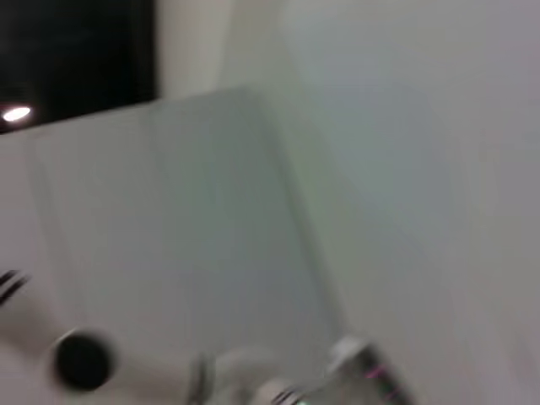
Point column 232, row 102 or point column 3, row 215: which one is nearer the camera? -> point column 3, row 215
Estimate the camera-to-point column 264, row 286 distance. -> approx. 1.21 metres
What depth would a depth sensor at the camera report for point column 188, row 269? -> approx. 1.20 metres
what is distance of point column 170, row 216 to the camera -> approx. 1.25 metres
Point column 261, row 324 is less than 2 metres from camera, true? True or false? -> true
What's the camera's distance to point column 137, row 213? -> approx. 1.23 metres
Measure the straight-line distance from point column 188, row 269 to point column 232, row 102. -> approx. 0.48 metres
